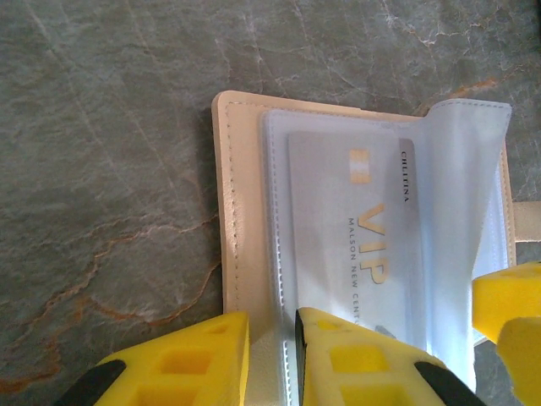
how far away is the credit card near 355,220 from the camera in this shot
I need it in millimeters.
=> around 108 mm
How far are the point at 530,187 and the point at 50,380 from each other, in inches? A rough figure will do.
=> around 10 in
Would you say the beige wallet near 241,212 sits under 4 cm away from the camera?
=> no
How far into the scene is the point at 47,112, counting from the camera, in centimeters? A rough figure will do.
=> around 8 cm
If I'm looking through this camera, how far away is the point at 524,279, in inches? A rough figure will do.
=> around 4 in
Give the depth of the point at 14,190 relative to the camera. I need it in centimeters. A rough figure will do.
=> around 7 cm
